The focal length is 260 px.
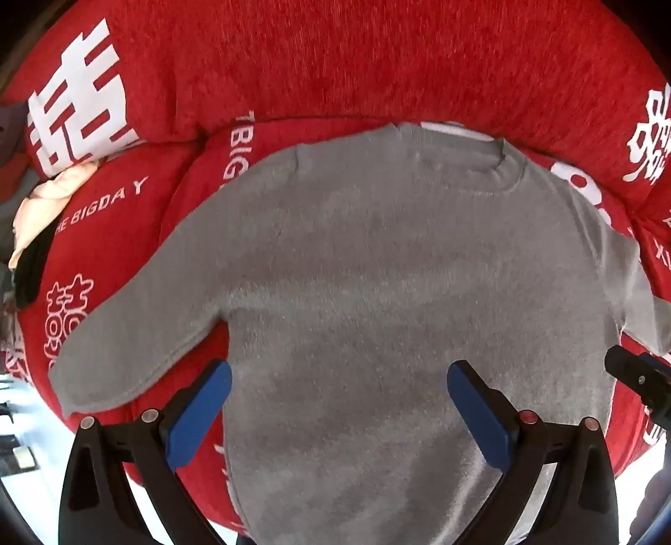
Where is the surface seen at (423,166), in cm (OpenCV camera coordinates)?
(8.3, -11.3, 22.2)

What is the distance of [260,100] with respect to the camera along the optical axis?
0.737 feet

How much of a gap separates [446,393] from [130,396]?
295 millimetres

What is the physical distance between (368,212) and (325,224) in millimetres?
38

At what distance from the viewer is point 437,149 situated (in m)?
0.229

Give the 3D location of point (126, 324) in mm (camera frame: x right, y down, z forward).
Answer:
(-213, 41, 196)

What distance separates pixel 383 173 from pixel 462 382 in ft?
0.624

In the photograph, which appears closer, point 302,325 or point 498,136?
point 302,325

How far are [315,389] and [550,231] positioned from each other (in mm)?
272

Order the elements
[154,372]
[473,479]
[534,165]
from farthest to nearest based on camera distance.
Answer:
[534,165]
[154,372]
[473,479]

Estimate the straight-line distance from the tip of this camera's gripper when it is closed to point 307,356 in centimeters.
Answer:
5.5

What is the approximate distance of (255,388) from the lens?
0.172 meters

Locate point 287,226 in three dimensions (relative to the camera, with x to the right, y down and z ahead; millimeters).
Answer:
(-40, -47, 205)

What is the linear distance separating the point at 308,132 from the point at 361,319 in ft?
0.684

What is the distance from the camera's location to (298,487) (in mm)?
155

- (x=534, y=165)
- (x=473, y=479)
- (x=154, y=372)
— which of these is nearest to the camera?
(x=473, y=479)

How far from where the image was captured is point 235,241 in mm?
202

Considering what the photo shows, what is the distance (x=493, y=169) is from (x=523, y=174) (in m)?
0.045

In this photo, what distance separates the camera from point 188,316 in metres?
0.183

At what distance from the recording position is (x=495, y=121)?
20.7 cm

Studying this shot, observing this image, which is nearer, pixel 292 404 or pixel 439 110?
pixel 292 404

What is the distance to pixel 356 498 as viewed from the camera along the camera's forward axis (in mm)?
149

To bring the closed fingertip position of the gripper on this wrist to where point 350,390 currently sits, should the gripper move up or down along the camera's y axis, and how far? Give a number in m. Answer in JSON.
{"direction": "down", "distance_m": 0.040}

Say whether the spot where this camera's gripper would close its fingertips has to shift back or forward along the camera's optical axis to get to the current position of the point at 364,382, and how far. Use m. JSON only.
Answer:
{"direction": "forward", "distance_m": 0.040}

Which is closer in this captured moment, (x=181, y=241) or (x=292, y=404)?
(x=292, y=404)

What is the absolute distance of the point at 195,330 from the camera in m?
0.180

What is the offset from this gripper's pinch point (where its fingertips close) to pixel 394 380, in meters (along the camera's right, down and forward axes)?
(0.041, 0.034, 0.039)
